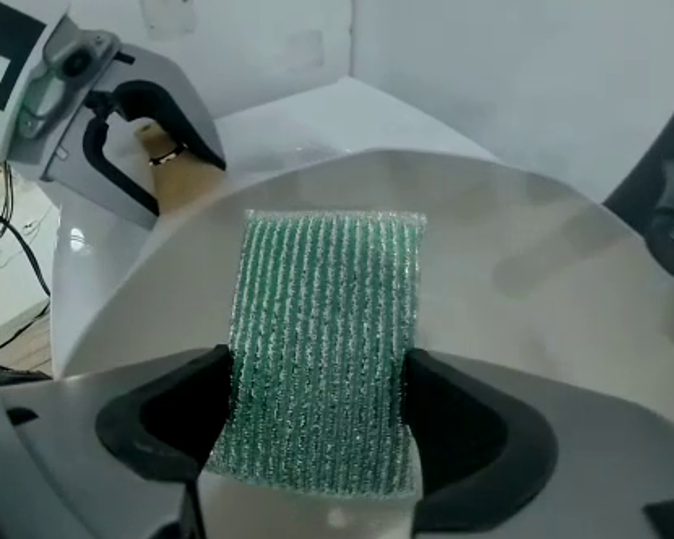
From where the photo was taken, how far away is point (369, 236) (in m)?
0.102

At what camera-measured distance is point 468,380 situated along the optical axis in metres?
0.063

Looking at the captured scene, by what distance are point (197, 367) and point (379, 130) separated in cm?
25.9

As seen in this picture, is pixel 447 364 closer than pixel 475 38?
Yes

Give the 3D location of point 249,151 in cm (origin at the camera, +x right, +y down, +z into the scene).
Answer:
(-8.5, -11.3, 21.0)

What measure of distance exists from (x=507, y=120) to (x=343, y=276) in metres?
0.263

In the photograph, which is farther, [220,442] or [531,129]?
[531,129]

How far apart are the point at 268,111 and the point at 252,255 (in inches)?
9.27

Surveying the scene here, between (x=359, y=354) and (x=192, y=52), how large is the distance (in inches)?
13.55

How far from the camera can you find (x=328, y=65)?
0.941ft

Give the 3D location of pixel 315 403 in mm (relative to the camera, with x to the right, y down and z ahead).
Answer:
(-7, 48, 84)

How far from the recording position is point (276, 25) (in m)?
0.209

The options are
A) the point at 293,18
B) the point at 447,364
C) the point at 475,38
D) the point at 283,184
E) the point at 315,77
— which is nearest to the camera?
the point at 447,364

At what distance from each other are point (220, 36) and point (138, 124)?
14.9 centimetres

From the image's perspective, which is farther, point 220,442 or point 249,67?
point 249,67

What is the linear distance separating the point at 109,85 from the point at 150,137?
8.0 cm

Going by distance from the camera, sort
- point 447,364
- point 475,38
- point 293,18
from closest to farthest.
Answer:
1. point 447,364
2. point 475,38
3. point 293,18

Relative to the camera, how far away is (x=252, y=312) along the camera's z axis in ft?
0.311

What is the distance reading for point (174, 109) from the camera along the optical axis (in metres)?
0.122

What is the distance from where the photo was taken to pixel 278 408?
0.084 m

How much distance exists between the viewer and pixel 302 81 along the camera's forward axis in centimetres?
28.7

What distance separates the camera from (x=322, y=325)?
93mm

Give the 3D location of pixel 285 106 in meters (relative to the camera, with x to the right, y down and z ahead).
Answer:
(-0.061, -0.196, 0.249)
